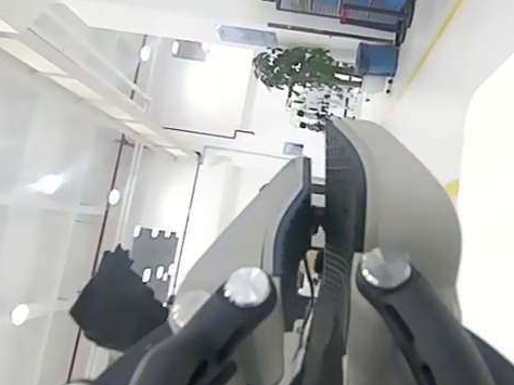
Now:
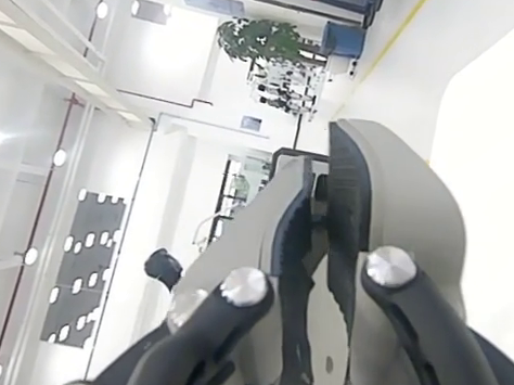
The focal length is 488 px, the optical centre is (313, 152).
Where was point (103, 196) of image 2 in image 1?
[156, 231]
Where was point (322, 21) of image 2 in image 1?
[355, 43]
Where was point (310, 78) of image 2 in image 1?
[348, 100]
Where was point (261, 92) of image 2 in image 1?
[301, 118]
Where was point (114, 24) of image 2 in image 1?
[156, 65]
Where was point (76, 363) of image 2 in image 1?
out of view
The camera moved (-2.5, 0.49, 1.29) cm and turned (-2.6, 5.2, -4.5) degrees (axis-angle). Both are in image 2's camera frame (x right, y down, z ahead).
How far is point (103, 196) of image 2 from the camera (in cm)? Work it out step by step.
Same point in image 1: (156, 231)
Lens distortion: small
With the camera's turn undone = (156, 231) rotated by (2.6, -5.2, 4.5) degrees = (102, 196)
Parallax in x = 102 - 103 = -1 px, too small to triangulate
Depth by eye ≈ 717.1 cm
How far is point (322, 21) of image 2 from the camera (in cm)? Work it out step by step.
Same point in image 1: (355, 43)
Lens distortion: small
With the camera's turn undone = (355, 43) rotated by (2.6, -5.2, 4.5) degrees = (320, 22)
Parallax in x = 320 - 322 = -2 px, too small to triangulate
Depth by eye ≈ 569.3 cm
